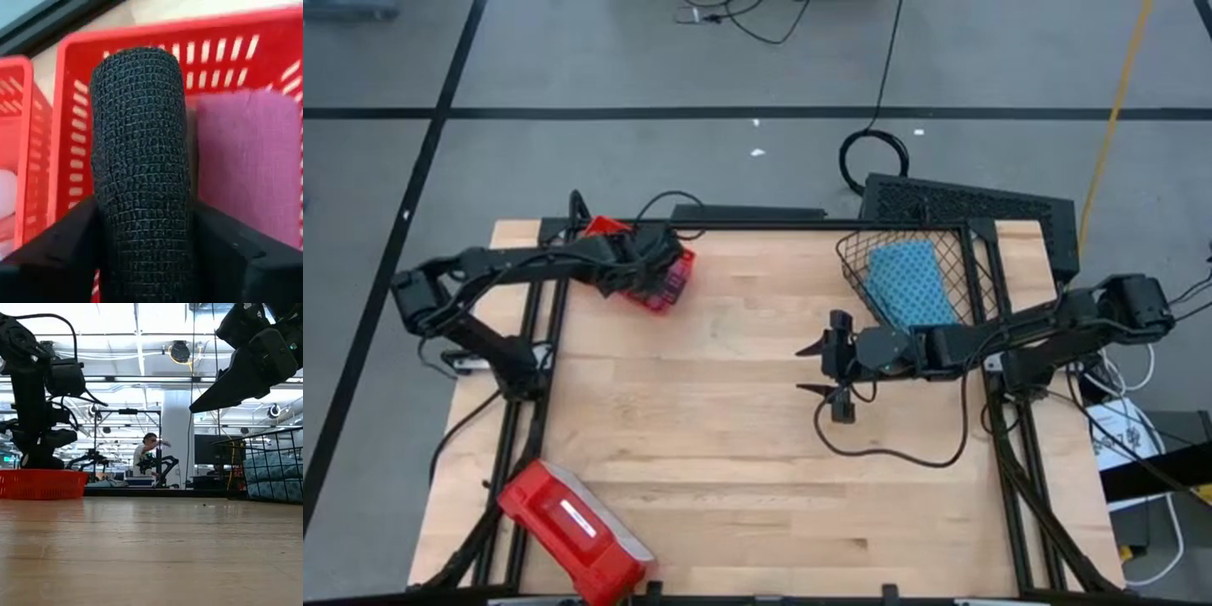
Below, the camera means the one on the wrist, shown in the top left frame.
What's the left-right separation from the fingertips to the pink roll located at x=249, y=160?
Right 4.3cm

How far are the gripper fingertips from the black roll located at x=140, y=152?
Roughly 2.9cm

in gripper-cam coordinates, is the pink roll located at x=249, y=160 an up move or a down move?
Up

